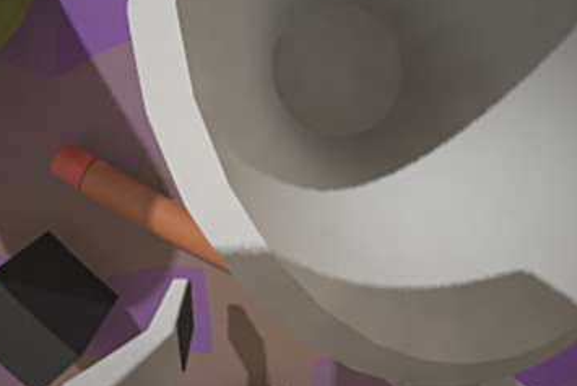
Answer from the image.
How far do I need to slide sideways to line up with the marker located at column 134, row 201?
Close to 4.5cm left.
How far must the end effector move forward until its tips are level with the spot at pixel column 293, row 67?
Approx. 2.6cm.
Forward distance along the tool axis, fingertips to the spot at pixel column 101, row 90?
Something like 3.1cm.
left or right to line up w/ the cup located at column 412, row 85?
My answer: right.
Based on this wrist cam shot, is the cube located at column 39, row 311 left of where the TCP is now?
Yes.
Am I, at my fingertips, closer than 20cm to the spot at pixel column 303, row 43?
Yes.
